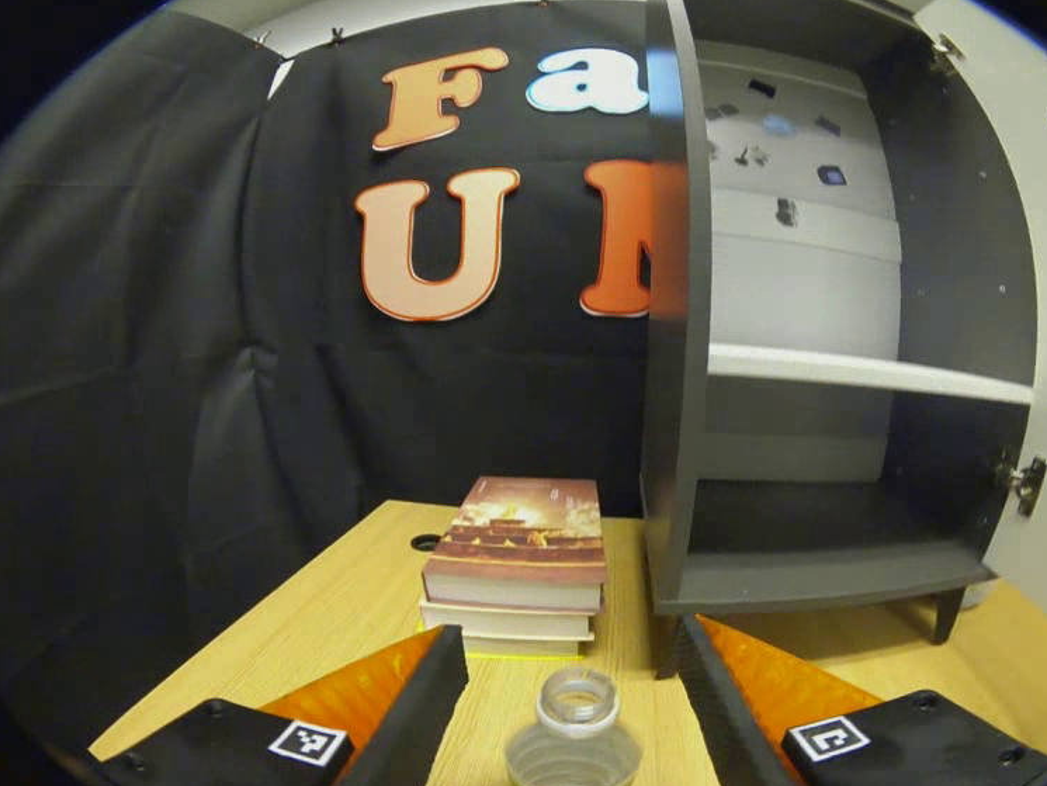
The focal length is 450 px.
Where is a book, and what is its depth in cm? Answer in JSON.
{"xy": [517, 553], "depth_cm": 41.9}
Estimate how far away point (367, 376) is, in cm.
82.7
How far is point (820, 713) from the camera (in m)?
0.08
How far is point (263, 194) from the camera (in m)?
0.69
